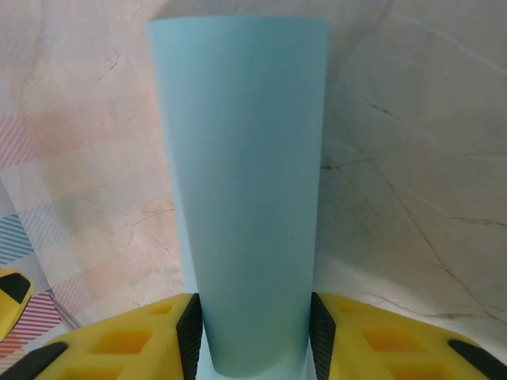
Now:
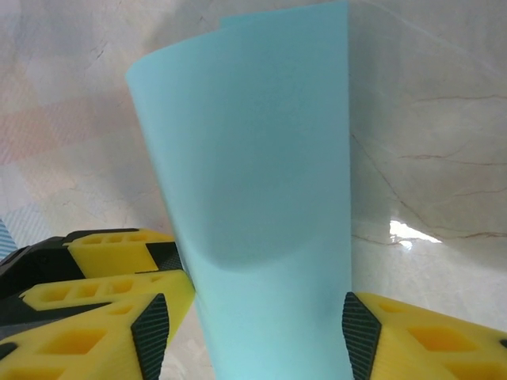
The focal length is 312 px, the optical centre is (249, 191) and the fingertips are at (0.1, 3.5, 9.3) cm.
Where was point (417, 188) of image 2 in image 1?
[469, 258]
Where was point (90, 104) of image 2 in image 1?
[102, 116]
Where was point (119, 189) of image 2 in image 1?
[126, 205]
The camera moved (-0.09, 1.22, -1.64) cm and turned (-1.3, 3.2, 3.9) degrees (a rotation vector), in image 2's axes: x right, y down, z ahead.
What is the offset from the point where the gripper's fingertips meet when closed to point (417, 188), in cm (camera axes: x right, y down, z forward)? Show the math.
In image 1: (469, 258)
Lens distortion: small
With the camera's turn undone = (469, 258) rotated by (1.3, -3.2, -3.9) degrees = (447, 234)
Disparity in y = 234 − 188 = 46 px
Pixels from centre = 234 − 191 = 43 px
Depth = (focal length × move down − pixels from centre × move ahead) ÷ disparity = (312 × 1.22 − 43 × (-1.64)) ÷ 46 = (380.64 − (-70.52)) ÷ 46 = 451.16 ÷ 46 = 9.8 cm
Right of the camera = (x − centre x) × depth ÷ focal length = (417 − 249) × 9.8 ÷ 312 = 5.3 cm
Down from the camera = (y − centre y) × depth ÷ focal length = (188 − 191) × 9.8 ÷ 312 = -0.1 cm
From the fingertips = (right, down, depth) − fingertips = (5.3, -0.1, 9.8) − (0.1, 3.5, 9.3) = (5.2, -3.6, 0.5) cm
Is that point where the fingertips would close? no
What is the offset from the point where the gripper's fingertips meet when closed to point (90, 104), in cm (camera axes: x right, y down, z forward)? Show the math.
In image 1: (102, 116)
Lens distortion: small
With the camera's turn undone = (102, 116) rotated by (1.3, -3.2, -3.9) degrees = (74, 117)
Disparity in x = 74 − 90 = -16 px
Pixels from centre = 74 − 249 = -175 px
Depth = (focal length × move right − pixels from centre × move ahead) ÷ disparity = (312 × (-0.09) − (-175) × (-1.64)) ÷ (-16) = (-28.08 − 287) ÷ (-16) = -315.08 ÷ (-16) = 19.7 cm
Right of the camera = (x − centre x) × depth ÷ focal length = (90 − 249) × 19.7 ÷ 312 = -10.0 cm
Down from the camera = (y − centre y) × depth ÷ focal length = (104 − 191) × 19.7 ÷ 312 = -5.5 cm
From the fingertips = (right, down, depth) − fingertips = (-10.0, -5.5, 19.7) − (0.1, 3.5, 9.3) = (-10.1, -9.0, 10.4) cm
Is that point where the fingertips would close? no
